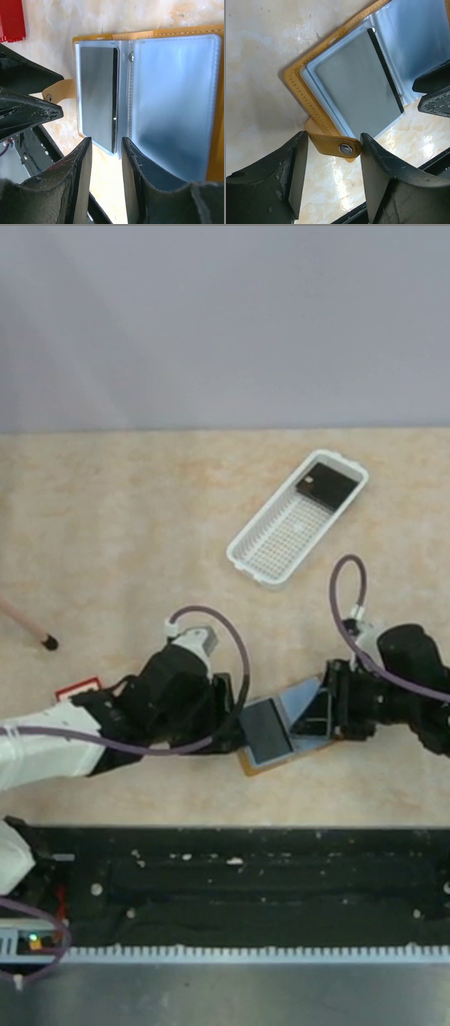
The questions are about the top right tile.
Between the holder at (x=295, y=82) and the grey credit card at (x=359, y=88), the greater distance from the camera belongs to the grey credit card.
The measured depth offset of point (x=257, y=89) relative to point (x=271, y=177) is 0.06 meters.
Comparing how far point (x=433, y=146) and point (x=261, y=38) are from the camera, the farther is point (x=433, y=146).
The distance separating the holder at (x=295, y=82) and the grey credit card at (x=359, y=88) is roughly 0.05 meters.
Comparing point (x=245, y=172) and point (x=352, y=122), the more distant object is point (x=352, y=122).
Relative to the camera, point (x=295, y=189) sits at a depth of 0.10 meters.
